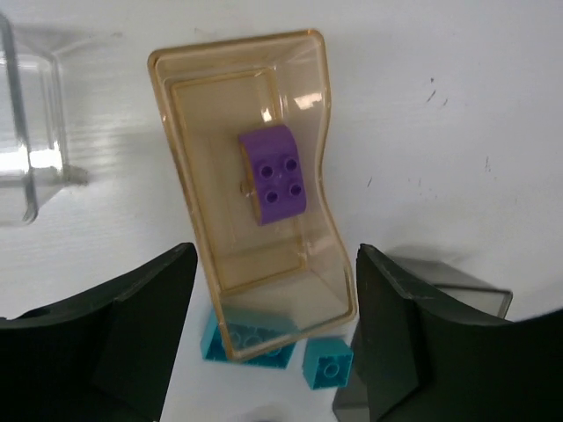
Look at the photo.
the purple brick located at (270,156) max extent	5.7 centimeters
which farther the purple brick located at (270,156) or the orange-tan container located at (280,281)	the orange-tan container
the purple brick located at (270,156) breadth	3.2 centimeters
